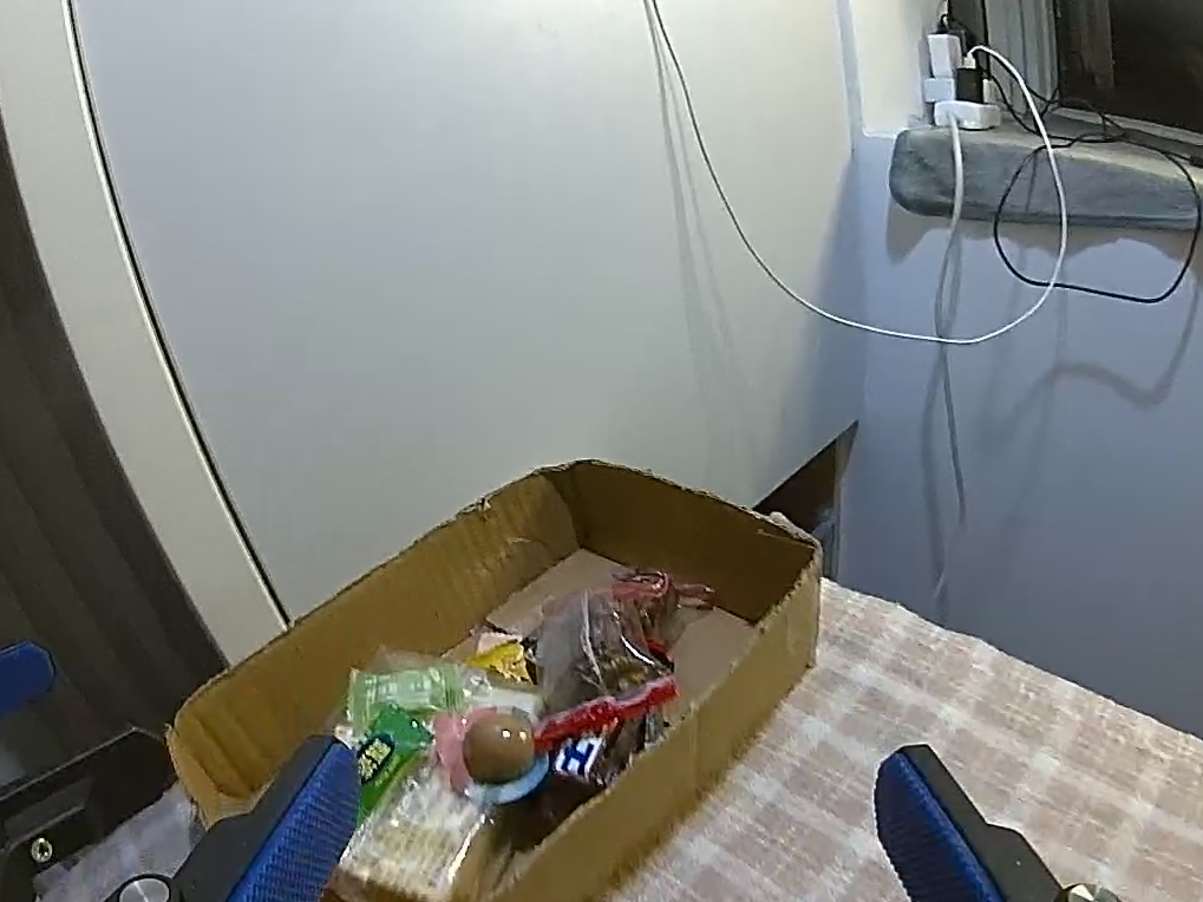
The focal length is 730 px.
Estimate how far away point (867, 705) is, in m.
0.308
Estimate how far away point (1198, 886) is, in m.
0.195
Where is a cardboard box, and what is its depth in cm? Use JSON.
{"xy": [537, 538], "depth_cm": 40.7}
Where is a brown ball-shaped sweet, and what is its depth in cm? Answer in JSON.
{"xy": [498, 746], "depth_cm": 26.0}
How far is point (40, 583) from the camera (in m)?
0.353
